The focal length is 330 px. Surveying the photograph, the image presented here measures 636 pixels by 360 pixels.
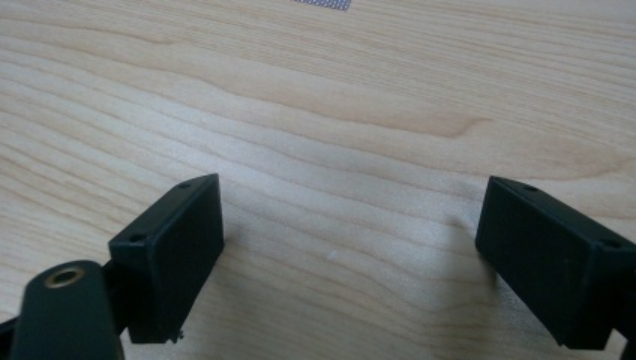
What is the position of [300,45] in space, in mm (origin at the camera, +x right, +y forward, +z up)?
(-9, 178, 74)

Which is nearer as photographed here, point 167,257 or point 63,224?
point 167,257

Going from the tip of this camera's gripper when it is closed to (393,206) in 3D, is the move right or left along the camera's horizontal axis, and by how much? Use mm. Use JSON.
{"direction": "right", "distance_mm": 25}

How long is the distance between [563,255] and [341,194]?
0.289 feet

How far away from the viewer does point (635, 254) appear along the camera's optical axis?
0.063m

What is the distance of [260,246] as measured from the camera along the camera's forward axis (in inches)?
5.54

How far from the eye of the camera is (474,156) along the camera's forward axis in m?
0.151

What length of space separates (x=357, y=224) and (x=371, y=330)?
43mm

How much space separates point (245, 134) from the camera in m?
0.160

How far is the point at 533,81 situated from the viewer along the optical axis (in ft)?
0.537

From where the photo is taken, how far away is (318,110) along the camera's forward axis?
0.535 feet

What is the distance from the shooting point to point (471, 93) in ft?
0.534

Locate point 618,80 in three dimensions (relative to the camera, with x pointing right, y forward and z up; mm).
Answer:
(151, 162, 50)

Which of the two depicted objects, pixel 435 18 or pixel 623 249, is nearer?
pixel 623 249

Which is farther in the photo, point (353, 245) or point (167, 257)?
point (353, 245)

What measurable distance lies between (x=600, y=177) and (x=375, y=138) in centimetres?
10.1

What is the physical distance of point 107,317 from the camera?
0.052m

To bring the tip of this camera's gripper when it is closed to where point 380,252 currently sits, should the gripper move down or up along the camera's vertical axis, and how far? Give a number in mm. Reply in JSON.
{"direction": "down", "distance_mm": 22}

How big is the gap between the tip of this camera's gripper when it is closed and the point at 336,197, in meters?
0.034

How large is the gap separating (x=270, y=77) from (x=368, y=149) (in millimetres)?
65

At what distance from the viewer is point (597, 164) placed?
0.147m

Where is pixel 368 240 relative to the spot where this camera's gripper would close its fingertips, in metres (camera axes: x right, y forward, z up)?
(0.013, 0.027, -0.017)

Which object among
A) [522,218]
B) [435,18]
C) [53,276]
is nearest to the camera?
[53,276]

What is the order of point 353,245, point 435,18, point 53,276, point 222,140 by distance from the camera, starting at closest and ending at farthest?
point 53,276 → point 353,245 → point 222,140 → point 435,18

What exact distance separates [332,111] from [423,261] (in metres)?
0.082

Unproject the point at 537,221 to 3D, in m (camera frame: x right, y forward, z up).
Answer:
(0.054, 0.079, -0.010)

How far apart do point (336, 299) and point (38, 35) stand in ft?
0.741
